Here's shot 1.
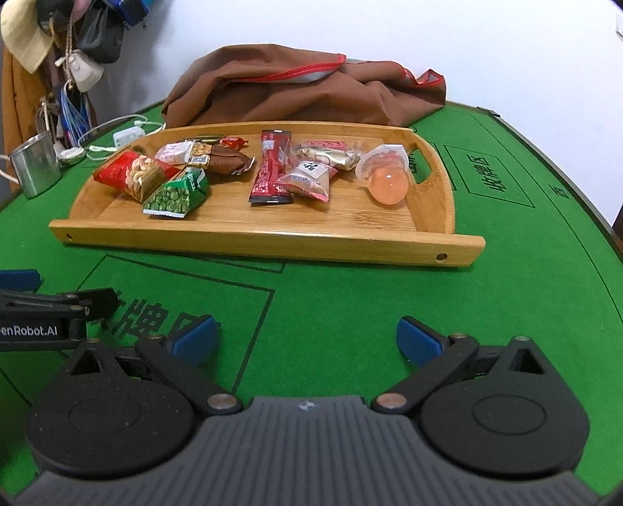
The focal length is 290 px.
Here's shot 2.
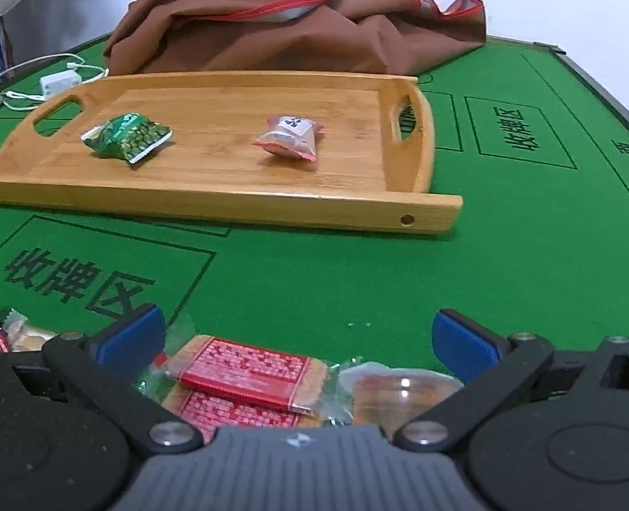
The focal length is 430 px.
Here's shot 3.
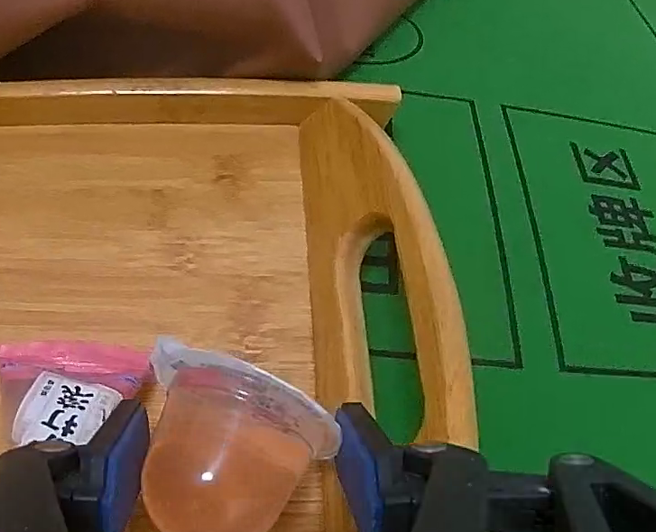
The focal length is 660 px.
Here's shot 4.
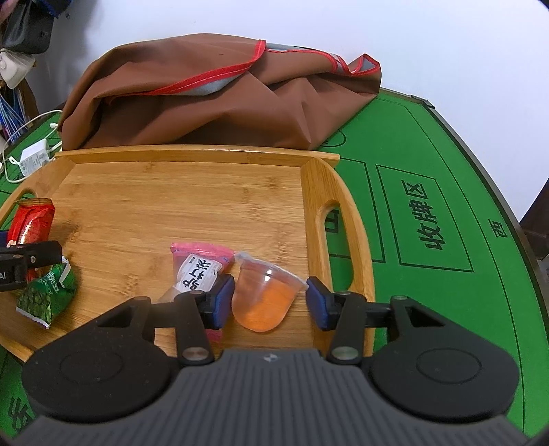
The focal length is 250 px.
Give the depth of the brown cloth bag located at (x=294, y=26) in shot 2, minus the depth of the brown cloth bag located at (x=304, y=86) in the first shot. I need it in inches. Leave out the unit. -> 2.6
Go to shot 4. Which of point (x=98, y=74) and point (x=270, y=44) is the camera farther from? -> point (x=270, y=44)
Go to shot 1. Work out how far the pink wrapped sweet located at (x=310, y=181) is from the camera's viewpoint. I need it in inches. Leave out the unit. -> 9.0
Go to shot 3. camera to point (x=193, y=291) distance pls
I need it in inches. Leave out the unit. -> 8.5
